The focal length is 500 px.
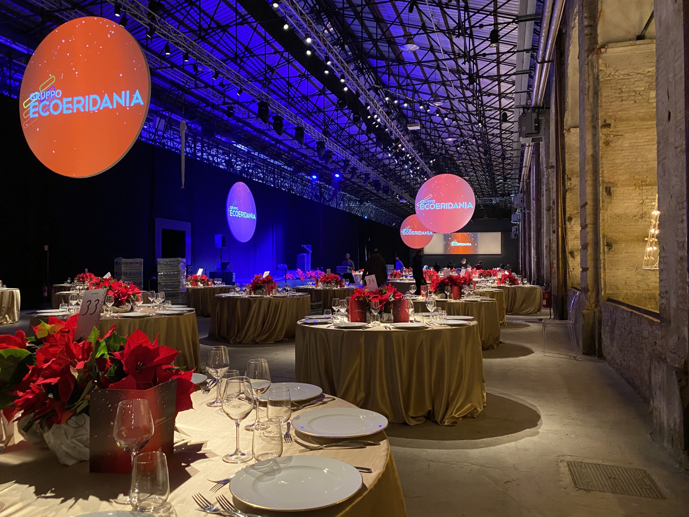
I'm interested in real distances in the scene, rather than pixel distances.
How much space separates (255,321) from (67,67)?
4178mm

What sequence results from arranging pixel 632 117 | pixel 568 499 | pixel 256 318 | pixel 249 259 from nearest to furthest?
pixel 568 499 < pixel 632 117 < pixel 256 318 < pixel 249 259

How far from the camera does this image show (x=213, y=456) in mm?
1183

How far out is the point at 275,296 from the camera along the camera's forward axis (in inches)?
298

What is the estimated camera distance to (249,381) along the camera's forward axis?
1.22 meters

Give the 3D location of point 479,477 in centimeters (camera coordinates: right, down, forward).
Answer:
(72, 117, 270)

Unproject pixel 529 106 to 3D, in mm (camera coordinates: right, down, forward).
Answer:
(4254, -3487, 11594)

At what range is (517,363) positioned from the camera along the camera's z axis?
5.83m

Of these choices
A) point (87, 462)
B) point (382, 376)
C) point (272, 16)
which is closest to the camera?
point (87, 462)

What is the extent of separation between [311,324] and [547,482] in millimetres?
1980

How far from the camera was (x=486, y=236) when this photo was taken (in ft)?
102

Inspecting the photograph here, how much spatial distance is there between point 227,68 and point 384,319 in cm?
883

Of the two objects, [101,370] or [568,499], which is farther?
[568,499]

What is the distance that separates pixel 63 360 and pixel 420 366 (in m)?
2.75

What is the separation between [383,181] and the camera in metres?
24.3

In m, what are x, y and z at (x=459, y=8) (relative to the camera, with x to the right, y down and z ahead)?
(2.07, -4.48, 9.05)

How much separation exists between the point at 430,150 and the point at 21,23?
1565 centimetres

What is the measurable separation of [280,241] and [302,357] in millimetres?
15426

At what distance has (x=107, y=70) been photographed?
4.28 metres

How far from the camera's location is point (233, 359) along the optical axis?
6152 millimetres

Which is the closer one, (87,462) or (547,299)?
(87,462)

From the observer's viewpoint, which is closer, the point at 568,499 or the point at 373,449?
the point at 373,449

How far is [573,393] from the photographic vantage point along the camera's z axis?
14.7ft
